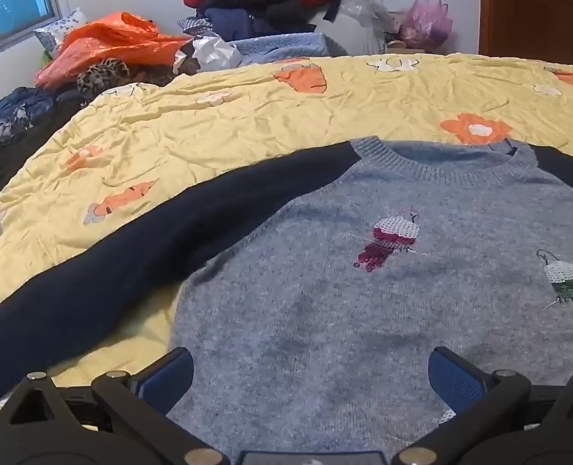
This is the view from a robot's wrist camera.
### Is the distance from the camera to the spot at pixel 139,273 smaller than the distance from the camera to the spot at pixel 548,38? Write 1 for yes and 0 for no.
1

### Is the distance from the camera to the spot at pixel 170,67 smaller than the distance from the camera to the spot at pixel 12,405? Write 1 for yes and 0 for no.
0

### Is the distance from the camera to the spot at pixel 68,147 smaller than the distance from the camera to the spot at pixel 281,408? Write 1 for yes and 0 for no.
0

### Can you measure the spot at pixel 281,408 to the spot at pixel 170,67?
Best guess: 0.992 m.

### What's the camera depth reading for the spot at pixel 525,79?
0.545 m, roughly.

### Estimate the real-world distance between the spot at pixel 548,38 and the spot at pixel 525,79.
I get 2.000 m.

